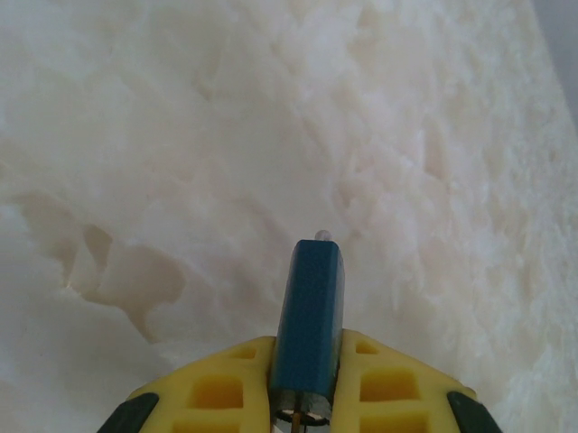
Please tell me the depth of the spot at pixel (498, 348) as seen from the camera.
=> About 27.4 centimetres
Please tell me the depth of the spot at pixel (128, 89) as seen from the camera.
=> About 12.5 centimetres
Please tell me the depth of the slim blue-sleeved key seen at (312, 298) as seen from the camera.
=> About 7.7 centimetres
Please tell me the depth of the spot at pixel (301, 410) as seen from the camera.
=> About 7.2 centimetres
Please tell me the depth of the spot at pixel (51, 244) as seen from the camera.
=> About 11.0 centimetres
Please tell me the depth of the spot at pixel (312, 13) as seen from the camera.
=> About 17.8 centimetres
